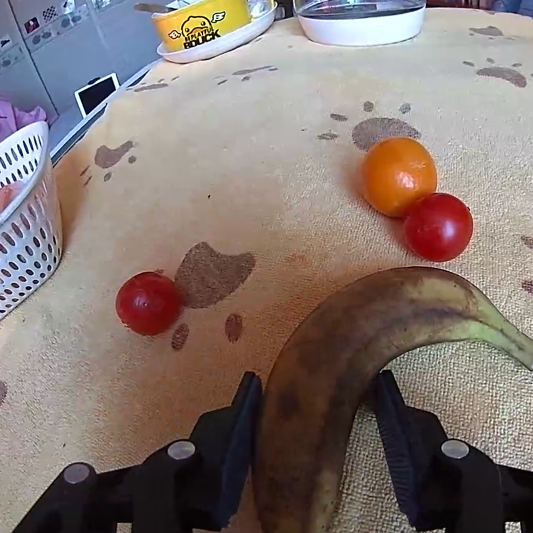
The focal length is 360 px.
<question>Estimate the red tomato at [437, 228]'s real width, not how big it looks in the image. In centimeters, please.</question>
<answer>~2.8 centimeters</answer>
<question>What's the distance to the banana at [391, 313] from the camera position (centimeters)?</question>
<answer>~11.1 centimeters</answer>
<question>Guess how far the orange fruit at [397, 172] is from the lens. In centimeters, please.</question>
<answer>~15.1 centimeters</answer>
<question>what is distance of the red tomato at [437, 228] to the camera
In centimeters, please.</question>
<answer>~13.8 centimeters</answer>
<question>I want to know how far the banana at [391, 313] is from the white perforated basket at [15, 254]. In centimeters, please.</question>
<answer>~20.0 centimeters</answer>
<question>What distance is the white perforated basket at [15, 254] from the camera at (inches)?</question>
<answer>~6.0 inches</answer>
